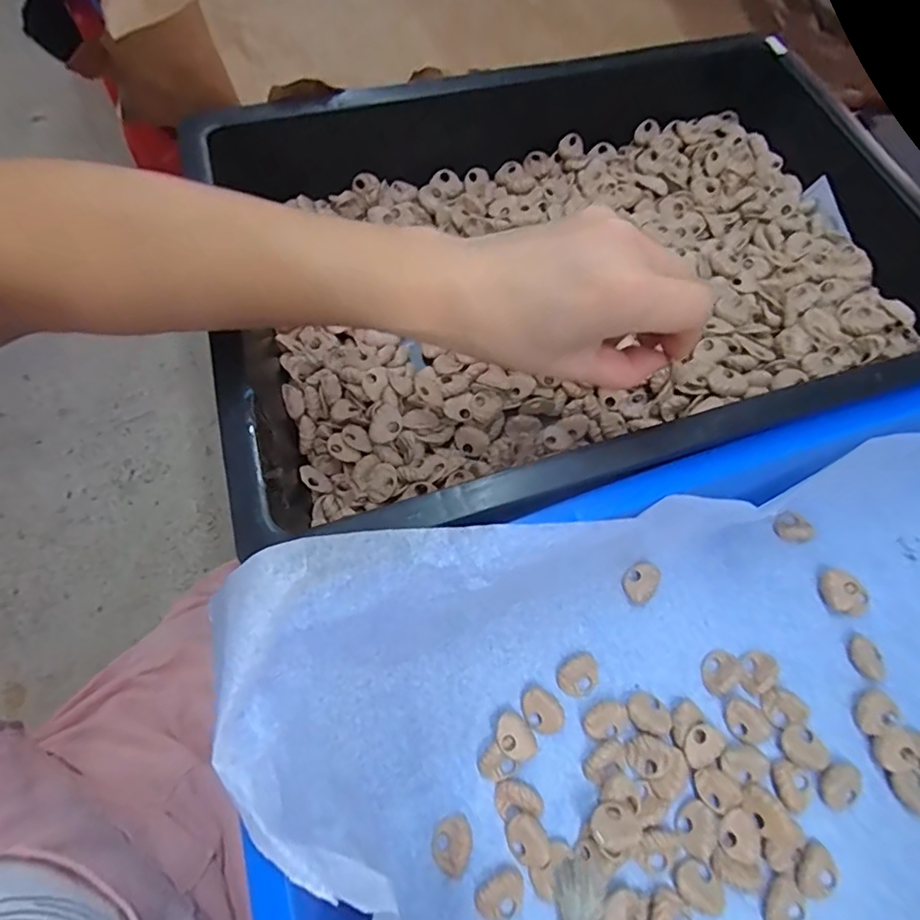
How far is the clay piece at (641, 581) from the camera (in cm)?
31.4
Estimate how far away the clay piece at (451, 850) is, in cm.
26.0
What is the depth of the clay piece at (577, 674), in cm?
29.3
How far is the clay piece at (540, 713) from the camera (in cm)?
28.5
